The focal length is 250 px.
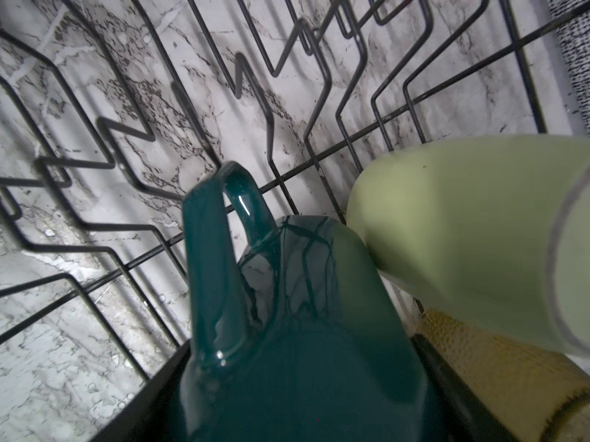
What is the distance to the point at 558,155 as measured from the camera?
70mm

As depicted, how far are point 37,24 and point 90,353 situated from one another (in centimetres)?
19.3

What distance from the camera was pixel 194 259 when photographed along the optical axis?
0.064m

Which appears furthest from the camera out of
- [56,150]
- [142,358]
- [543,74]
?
[543,74]

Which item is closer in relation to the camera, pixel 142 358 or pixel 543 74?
pixel 142 358

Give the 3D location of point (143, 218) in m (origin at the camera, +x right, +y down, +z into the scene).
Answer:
(-0.100, -0.002, 0.166)

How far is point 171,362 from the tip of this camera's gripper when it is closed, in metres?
0.044

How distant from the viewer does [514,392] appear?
4.96 inches

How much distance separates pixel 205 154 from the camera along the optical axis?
0.167m

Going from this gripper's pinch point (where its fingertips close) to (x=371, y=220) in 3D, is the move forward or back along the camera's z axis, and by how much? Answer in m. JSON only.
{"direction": "forward", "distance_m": 0.030}

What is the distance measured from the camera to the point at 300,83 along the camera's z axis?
171 millimetres

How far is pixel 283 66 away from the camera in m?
0.168

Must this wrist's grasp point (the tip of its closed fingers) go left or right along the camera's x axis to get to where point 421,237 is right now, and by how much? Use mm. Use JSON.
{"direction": "right", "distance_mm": 49}

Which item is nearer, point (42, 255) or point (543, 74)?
point (42, 255)

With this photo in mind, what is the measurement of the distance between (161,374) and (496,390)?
0.162 meters

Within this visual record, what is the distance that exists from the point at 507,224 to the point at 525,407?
10.9cm

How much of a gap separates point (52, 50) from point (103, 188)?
0.079m

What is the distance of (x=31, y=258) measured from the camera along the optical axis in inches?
6.24

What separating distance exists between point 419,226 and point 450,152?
3.3 centimetres

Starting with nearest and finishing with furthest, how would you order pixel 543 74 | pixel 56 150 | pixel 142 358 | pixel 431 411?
pixel 431 411 → pixel 56 150 → pixel 142 358 → pixel 543 74

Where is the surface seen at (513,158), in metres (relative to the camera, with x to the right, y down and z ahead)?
(0.071, -0.019, 0.078)

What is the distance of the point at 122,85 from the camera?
13.6cm

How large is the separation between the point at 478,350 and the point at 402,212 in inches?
4.14

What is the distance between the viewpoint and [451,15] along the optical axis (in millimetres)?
184

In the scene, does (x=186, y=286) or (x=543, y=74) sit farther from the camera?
(x=543, y=74)

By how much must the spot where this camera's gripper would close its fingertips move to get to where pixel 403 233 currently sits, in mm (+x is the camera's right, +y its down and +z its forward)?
(45, -42, 8)

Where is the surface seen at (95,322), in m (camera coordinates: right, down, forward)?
(-0.133, 0.064, 0.171)
